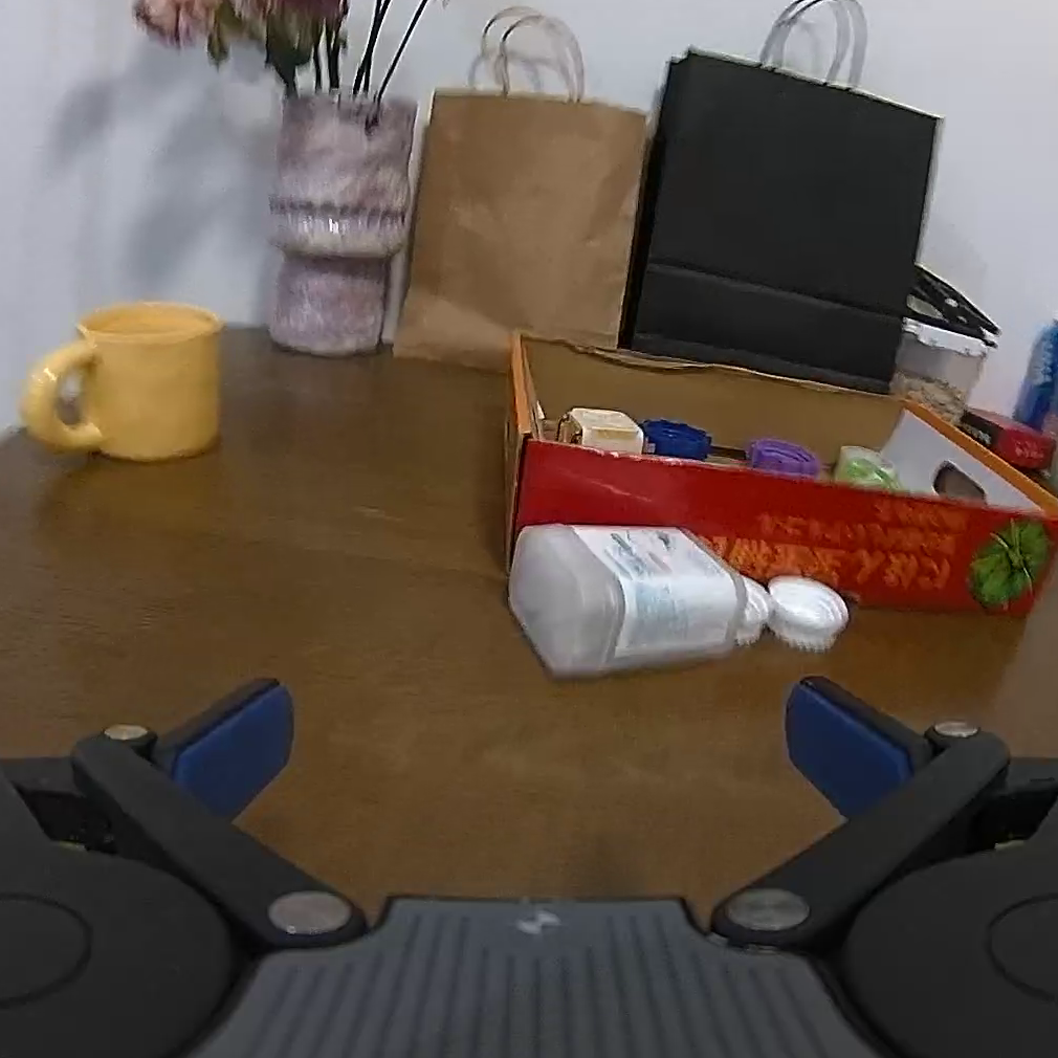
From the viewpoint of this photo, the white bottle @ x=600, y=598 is 29.0 cm away.
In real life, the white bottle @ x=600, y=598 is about 9.9 cm long.
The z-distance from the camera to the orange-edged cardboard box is 38.4 cm.
